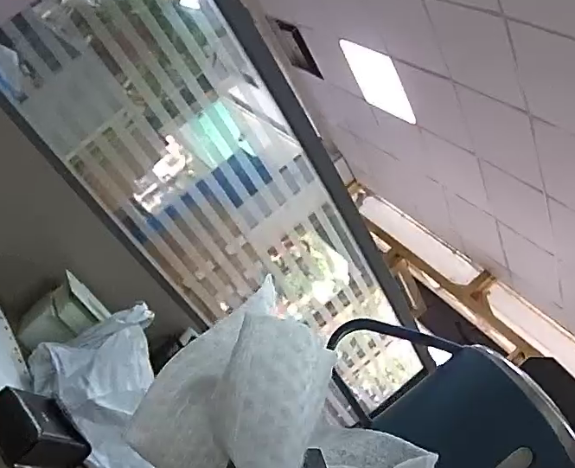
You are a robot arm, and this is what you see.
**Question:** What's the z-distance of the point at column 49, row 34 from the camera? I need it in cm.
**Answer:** Roughly 48.9cm

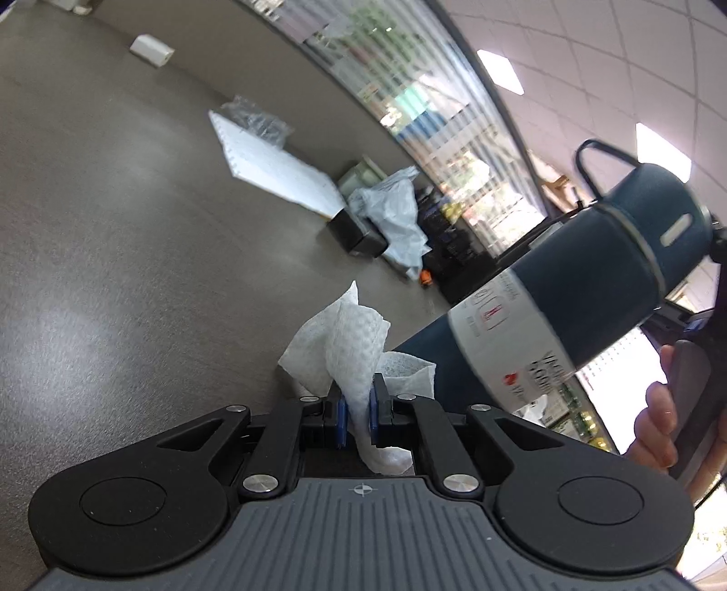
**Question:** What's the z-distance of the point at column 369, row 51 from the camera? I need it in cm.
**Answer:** Roughly 40.4cm

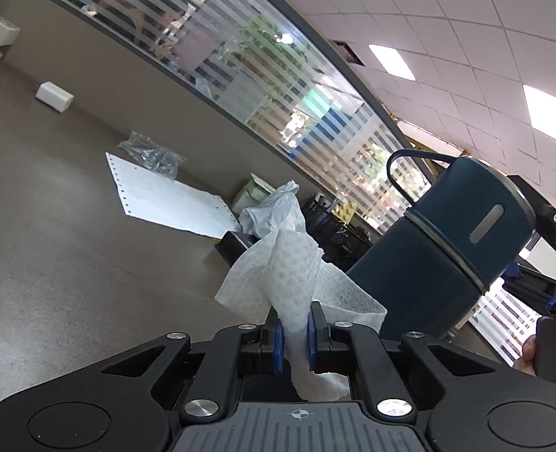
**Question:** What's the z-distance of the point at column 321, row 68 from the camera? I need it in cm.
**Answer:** Roughly 53.9cm

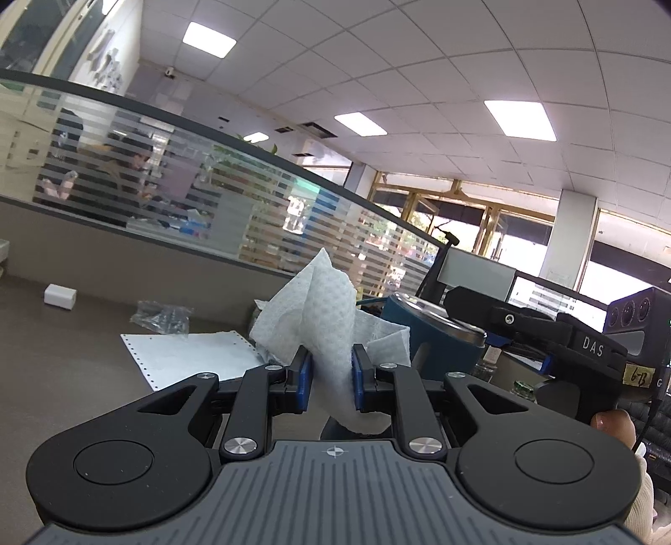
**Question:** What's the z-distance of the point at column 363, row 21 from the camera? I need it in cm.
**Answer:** Roughly 169.4cm

